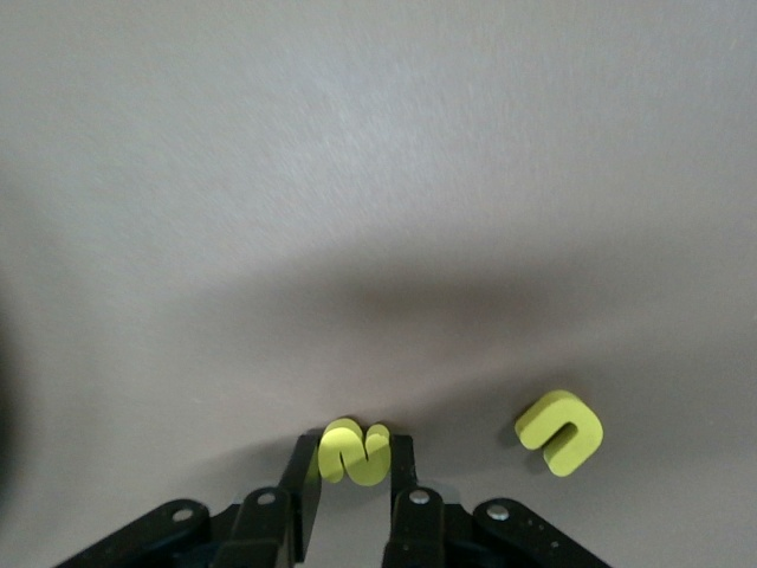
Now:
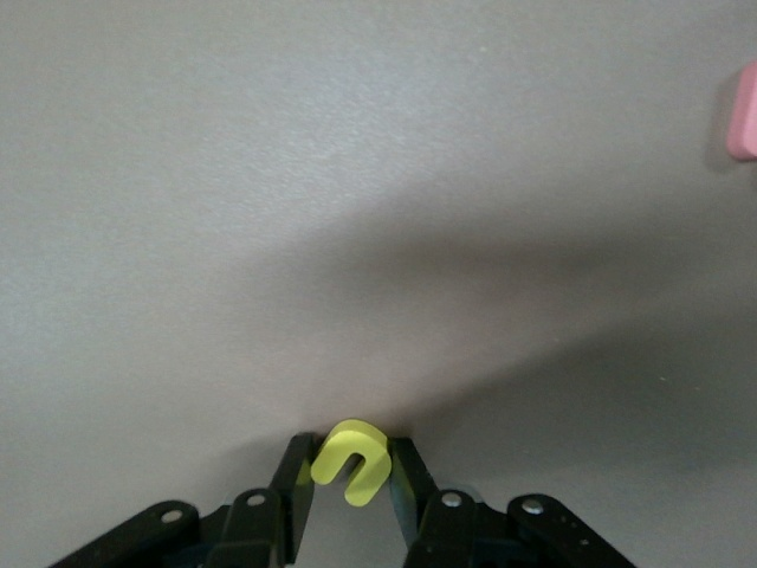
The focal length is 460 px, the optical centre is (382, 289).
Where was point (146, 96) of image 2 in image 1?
[405, 45]
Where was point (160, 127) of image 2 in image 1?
[414, 77]
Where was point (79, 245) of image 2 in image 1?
[303, 185]
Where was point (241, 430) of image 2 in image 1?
[440, 389]
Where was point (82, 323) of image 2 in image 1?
[288, 266]
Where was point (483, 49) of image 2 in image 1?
[736, 44]
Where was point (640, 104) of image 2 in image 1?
out of view
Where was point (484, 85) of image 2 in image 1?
[731, 78]
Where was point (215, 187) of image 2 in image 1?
[460, 142]
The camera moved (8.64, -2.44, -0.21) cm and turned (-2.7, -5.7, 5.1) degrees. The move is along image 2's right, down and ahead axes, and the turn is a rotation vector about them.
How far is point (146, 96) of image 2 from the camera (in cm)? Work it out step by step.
In image 1: (405, 45)
Lens distortion: small
With the camera's turn undone = (405, 45) rotated by (2.7, 5.7, -5.1) degrees = (429, 11)
Parallax in x = 429 - 146 = 283 px
Pixels from centre = 429 - 382 = 47 px
Depth = (focal length × move right - pixels from centre × move ahead) / parallax = (460 × 8.64 - 47 × (-0.21)) / 283 = (3974.4 - (-9.87)) / 283 = 3984.27 / 283 = 14.1 cm
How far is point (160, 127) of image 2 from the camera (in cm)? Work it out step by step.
In image 1: (414, 77)
Lens distortion: small
With the camera's turn undone = (414, 77) rotated by (2.7, 5.7, -5.1) degrees = (441, 44)
Parallax in x = 441 - 160 = 281 px
Pixels from centre = 441 - 382 = 59 px
Depth = (focal length × move right - pixels from centre × move ahead) / parallax = (460 × 8.64 - 59 × (-0.21)) / 281 = (3974.4 - (-12.39)) / 281 = 3986.79 / 281 = 14.2 cm
